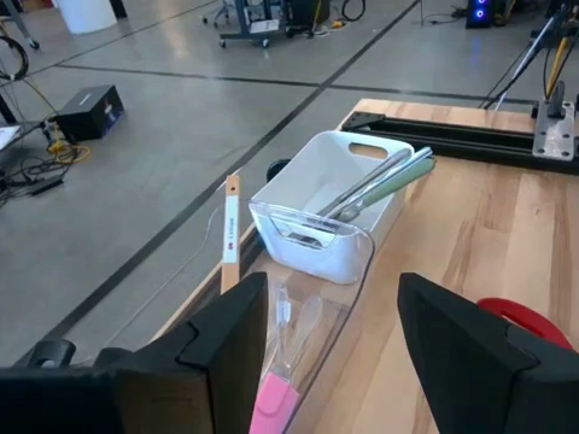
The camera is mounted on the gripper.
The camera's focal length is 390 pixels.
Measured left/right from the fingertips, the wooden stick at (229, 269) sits 8 cm to the left.
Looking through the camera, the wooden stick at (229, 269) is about 36 cm away.
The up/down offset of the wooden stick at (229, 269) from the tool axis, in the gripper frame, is 11 cm down.
